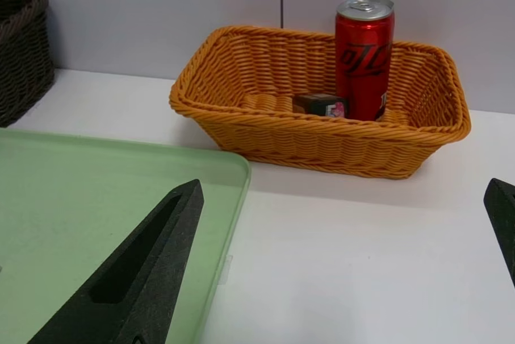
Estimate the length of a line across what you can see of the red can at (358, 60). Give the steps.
Real span ≈ 5.2 cm
Edge pixels: (336, 60), (390, 60)
Span in pixels = 390 - 336 = 54 px
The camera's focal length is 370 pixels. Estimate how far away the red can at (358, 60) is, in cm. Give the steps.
Depth = focal length · real span / span in pixels = 370 · 5.2 / 54 = 35.6 cm
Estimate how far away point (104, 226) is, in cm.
35.0
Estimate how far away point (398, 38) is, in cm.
46.6
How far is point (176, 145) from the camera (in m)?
0.441
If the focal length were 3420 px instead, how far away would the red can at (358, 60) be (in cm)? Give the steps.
Depth = focal length · real span / span in pixels = 3420 · 5.2 / 54 = 329.3 cm
